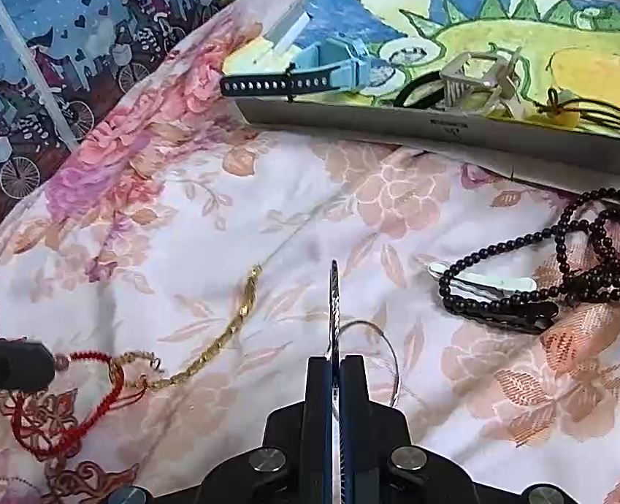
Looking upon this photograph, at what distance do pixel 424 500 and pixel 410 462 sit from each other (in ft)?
0.033

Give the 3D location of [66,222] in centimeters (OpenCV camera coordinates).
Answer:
(-20.6, -2.5, 34.0)

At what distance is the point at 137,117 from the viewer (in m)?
0.474

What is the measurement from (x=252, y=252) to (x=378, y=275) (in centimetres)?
7.9

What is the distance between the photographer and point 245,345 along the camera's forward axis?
225 millimetres

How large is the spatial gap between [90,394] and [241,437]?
0.358ft

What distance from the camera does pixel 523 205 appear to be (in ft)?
0.798

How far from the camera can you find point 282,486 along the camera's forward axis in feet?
0.249

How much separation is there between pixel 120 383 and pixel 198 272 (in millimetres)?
87

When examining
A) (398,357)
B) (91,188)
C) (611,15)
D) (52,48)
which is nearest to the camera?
(398,357)

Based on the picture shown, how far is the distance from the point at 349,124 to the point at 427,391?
0.197m

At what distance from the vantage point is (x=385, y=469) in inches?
3.06

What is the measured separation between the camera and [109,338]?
24.8 cm

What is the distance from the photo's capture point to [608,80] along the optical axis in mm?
264

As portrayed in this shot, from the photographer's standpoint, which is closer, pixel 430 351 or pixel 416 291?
pixel 430 351

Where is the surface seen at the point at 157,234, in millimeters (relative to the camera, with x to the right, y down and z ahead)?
(-106, -12, 300)

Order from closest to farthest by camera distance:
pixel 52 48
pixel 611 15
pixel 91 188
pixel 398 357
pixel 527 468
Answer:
pixel 527 468
pixel 398 357
pixel 611 15
pixel 91 188
pixel 52 48

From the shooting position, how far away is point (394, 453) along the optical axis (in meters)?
0.081

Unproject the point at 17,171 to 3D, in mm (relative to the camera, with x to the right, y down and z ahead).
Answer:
(-615, -170, 789)

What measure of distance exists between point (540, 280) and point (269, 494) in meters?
0.189

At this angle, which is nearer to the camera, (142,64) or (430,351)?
(430,351)

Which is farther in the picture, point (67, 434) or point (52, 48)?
point (52, 48)

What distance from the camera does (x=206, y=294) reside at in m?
0.261
